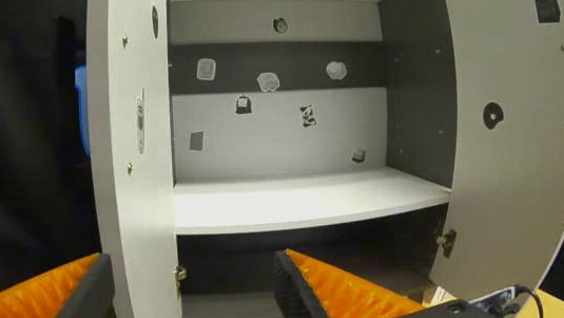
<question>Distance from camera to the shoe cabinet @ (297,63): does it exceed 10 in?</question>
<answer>Yes.</answer>
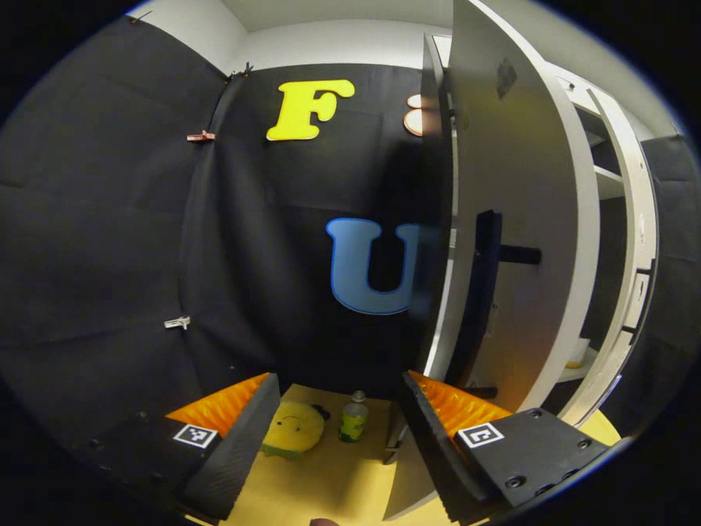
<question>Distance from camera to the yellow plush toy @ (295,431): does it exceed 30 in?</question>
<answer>No.</answer>
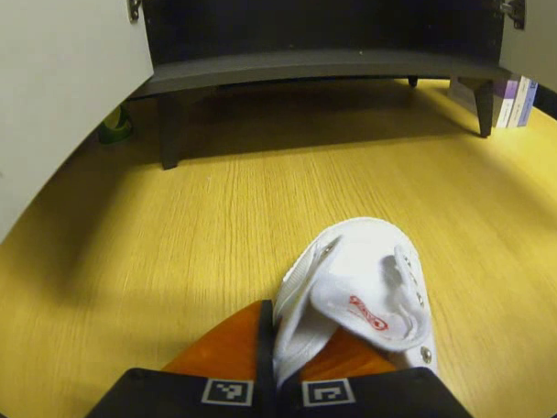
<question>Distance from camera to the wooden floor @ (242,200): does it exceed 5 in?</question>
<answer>Yes.</answer>
